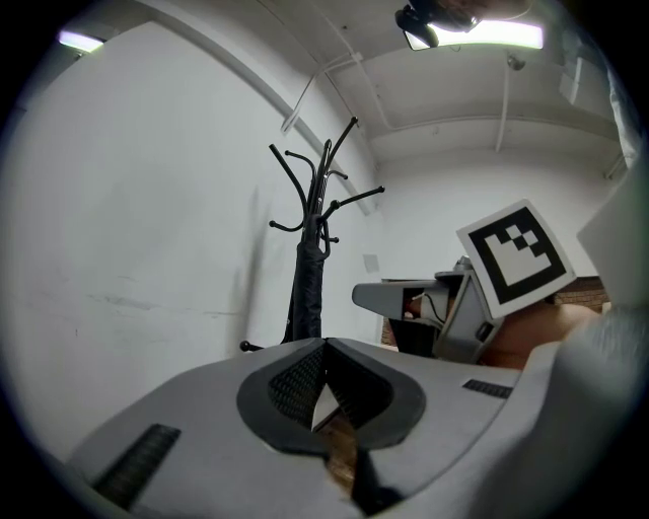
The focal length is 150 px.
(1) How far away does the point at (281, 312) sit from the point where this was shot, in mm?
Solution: 722 millimetres.
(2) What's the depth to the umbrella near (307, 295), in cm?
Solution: 32.2 centimetres.
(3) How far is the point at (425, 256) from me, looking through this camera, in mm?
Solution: 1505 millimetres.
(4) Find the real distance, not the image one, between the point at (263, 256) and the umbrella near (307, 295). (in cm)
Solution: 42.1 centimetres.
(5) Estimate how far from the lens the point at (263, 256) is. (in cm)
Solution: 65.6 centimetres.
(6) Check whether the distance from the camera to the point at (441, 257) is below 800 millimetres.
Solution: No.
